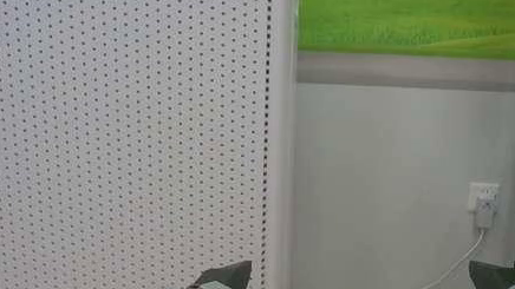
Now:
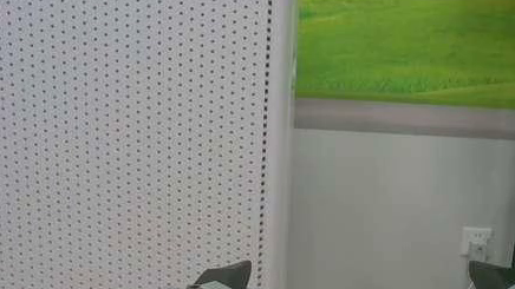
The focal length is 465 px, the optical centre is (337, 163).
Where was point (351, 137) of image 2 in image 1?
[355, 91]
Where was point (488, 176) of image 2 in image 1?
[495, 130]
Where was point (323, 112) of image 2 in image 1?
[326, 66]
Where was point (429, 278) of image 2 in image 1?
[435, 236]
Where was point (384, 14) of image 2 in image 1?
out of view
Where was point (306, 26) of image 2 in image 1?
out of view
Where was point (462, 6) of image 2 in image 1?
out of view
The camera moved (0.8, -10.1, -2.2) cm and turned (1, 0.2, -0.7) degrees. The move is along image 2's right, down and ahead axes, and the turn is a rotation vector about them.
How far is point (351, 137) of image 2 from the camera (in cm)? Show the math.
Same point in image 1: (355, 91)
Lens distortion: small
Without the rotation = (355, 91) rotated by (-1, -0.2, 0.7) degrees = (354, 100)
Shift in y = 100 - 137 = -37 px
Pixels from centre = 100 - 163 = -63 px
Depth = (focal length * move down - pixels from centre * move ahead) / shift = (465 * (-10.1) - (-63) * (-2.2)) / (-37) = (-4696.5 - 138.6) / (-37) = -4835.1 / (-37) = 130.7 cm
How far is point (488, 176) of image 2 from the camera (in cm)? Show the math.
Same point in image 1: (495, 130)
Lens distortion: small
Without the rotation = (495, 130) rotated by (-1, -0.2, 0.7) degrees = (493, 140)
Shift in y = 140 - 176 = -36 px
Pixels from centre = 140 - 163 = -23 px
Depth = (focal length * move down - pixels from centre * move ahead) / shift = (465 * (-10.1) - (-23) * (-2.2)) / (-36) = (-4696.5 - 50.6) / (-36) = -4747.1 / (-36) = 131.9 cm
